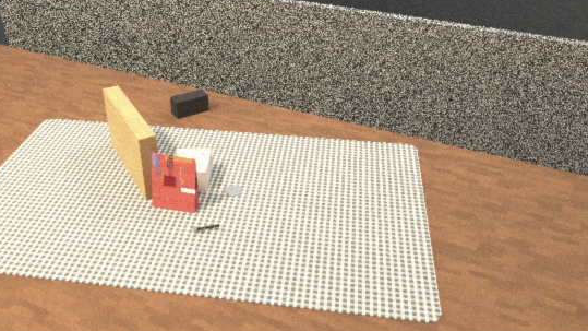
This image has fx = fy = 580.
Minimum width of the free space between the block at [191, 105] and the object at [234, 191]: 23.7 centimeters
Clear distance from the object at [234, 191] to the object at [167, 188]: 4.7 centimeters
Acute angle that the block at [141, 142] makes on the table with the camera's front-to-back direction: 32°
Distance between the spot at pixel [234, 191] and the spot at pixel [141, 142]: 15.7 centimeters
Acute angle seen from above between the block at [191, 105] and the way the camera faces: 55°
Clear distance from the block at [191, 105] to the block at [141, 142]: 11.1 centimeters
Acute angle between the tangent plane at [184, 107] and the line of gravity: 1°
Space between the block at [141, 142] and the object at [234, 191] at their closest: 9.1 centimeters
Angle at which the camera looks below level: 33°
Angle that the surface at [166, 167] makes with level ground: 76°
